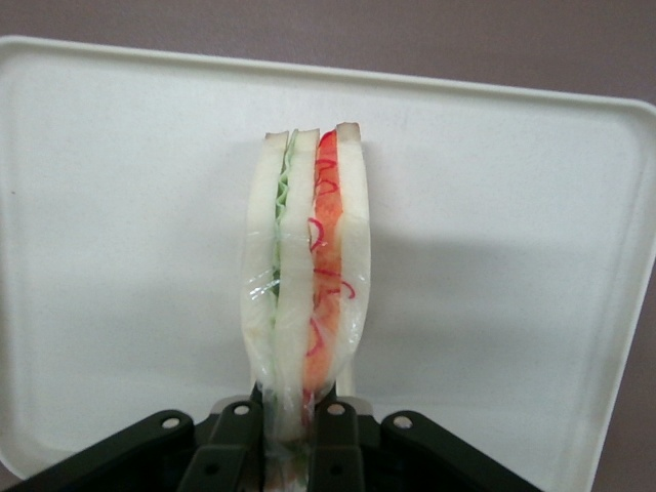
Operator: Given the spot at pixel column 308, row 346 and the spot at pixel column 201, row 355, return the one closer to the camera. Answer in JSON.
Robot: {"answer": "spot at pixel column 308, row 346"}
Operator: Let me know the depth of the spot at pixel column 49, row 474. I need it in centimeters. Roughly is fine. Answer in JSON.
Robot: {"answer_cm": 9}
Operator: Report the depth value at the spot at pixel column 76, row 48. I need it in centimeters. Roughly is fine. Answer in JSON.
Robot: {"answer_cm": 21}
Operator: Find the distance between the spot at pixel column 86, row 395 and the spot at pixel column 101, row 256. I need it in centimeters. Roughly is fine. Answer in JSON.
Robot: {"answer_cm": 9}
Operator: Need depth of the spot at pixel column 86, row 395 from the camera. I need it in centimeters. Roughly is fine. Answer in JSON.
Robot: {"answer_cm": 25}
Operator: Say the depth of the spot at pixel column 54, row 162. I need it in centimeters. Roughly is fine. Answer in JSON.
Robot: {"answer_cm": 22}
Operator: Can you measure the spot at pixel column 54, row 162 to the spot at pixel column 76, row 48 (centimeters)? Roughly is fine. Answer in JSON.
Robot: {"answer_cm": 6}
